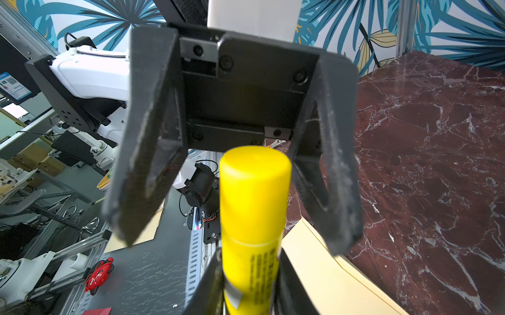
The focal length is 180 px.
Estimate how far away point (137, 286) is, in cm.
47.8
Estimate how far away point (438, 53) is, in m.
0.54
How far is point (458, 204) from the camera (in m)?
0.30
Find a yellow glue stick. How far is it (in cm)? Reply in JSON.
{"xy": [255, 267], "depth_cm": 6.3}
